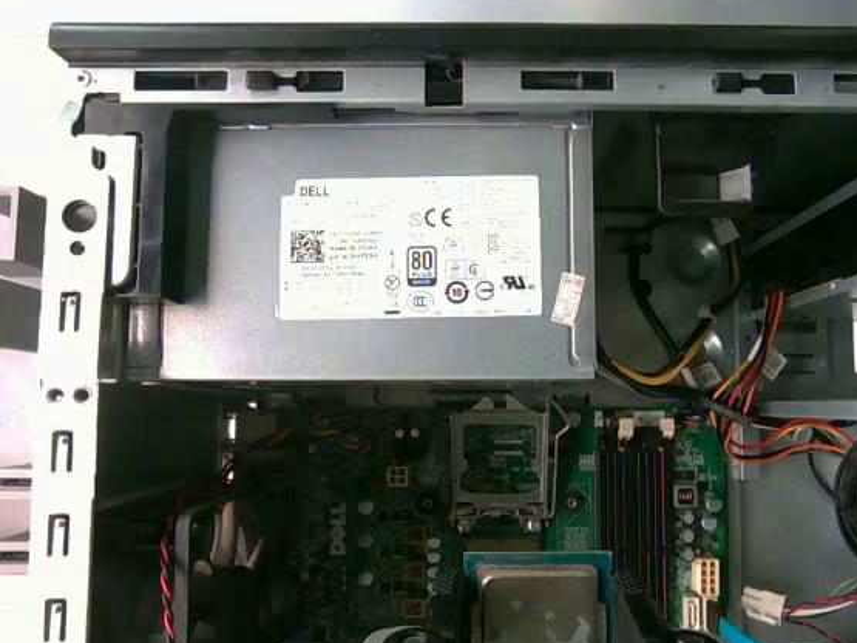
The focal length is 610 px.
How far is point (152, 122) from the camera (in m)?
0.173
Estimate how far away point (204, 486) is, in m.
0.217
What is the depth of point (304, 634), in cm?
31.1
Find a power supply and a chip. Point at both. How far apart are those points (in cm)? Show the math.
Power supply: pixel (372, 246), depth ≈ 18.2 cm
Chip: pixel (536, 629), depth ≈ 15.0 cm
Gap across the image ≈ 11.1 cm
Depth gap = 18.2 − 15.0 = 3.2 cm
Straight-line distance = √(gap across the image² + depth gap²) = √(11.1² + 3.2²) = 11.6 cm
